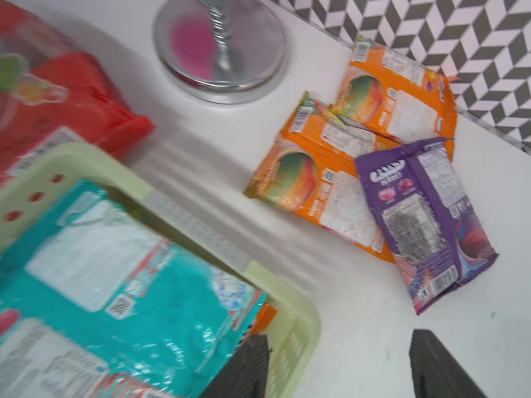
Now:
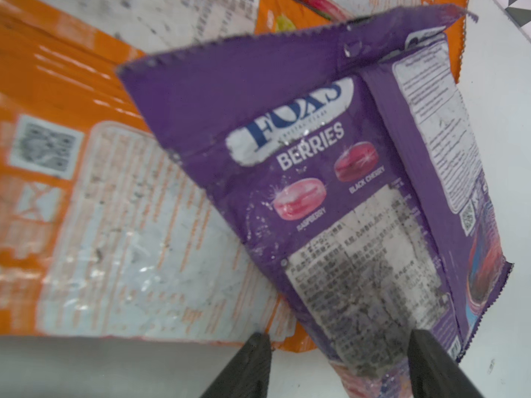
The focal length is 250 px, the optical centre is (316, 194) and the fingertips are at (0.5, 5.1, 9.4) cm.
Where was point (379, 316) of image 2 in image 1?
[414, 237]
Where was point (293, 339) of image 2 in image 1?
[381, 254]
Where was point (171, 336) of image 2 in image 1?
[345, 234]
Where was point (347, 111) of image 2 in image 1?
[402, 169]
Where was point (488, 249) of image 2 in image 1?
[471, 231]
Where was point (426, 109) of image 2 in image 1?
[431, 169]
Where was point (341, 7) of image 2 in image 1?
[401, 139]
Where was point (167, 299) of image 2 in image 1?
[347, 219]
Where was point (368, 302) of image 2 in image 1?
[410, 231]
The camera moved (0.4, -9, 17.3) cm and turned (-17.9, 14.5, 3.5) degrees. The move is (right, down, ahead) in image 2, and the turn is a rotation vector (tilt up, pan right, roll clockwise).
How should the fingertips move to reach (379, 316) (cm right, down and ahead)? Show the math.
In image 1: (414, 237)
Lens distortion: small
Without the rotation = (414, 237) rotated by (17.9, -14.5, -3.5) degrees = (346, 154)
Disparity in y = 154 - 316 = -162 px
Pixels from centre = 154 - 194 = -40 px
Depth = (focal length * move down - pixels from centre * move ahead) / disparity = (250 * (-9) - (-40) * 17.3) / (-162) = (-2250 - (-692)) / (-162) = -1558 / (-162) = 9.6 cm
Right of the camera: about 2.4 cm
Down from the camera: about 4.4 cm
From the fingertips = (right, down, depth) - fingertips = (2.4, 4.4, 9.6) - (0.5, 5.1, 9.4) = (1.9, -0.7, 0.2) cm
Is that point where the fingertips would close? yes
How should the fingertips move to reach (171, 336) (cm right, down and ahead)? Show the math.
In image 1: (345, 234)
Lens distortion: small
Without the rotation = (345, 234) rotated by (17.9, -14.5, -3.5) degrees = (281, 155)
Disparity in y = 155 - 336 = -181 px
Pixels from centre = 155 - 194 = -39 px
Depth = (focal length * move down - pixels from centre * move ahead) / disparity = (250 * (-9) - (-39) * 17.3) / (-181) = (-2250 - (-674.7)) / (-181) = -1575.3 / (-181) = 8.7 cm
Right of the camera: about -5.1 cm
Down from the camera: about 4.7 cm
From the fingertips = (right, down, depth) - fingertips = (-5.1, 4.7, 8.7) - (0.5, 5.1, 9.4) = (-5.6, -0.4, -0.7) cm
Is that point where the fingertips would close? no
